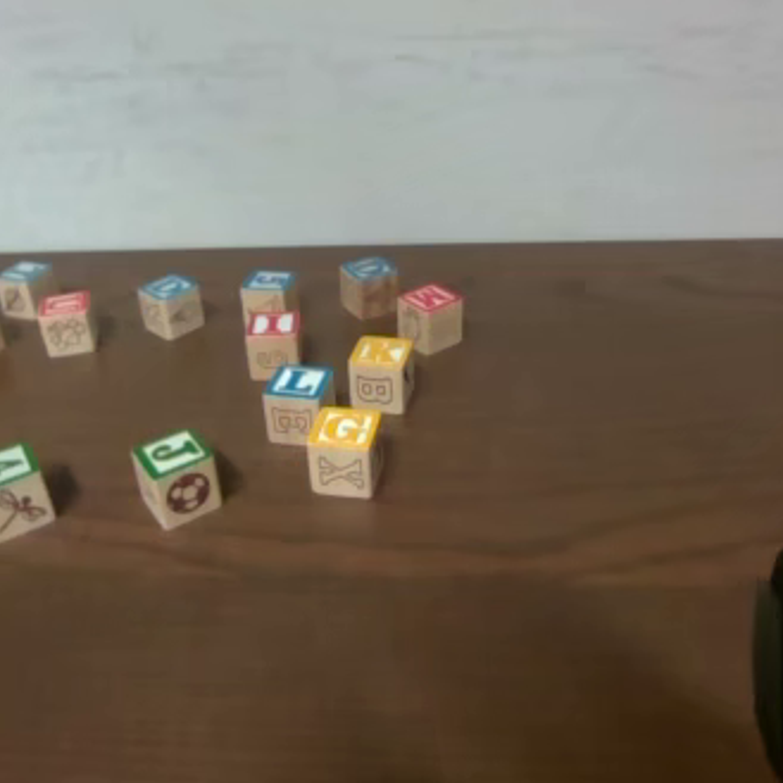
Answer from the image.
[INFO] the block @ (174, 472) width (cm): 3
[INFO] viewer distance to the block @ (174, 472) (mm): 343
